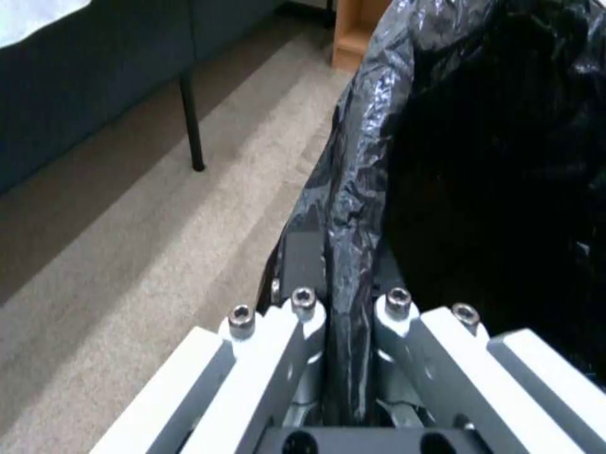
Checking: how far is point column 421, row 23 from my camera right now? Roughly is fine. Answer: about 127 mm
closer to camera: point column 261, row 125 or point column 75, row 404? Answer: point column 75, row 404
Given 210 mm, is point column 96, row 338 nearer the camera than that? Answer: no
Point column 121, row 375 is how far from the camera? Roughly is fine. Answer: about 436 mm
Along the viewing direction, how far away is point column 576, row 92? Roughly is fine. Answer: about 158 mm
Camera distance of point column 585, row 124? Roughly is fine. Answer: about 162 mm
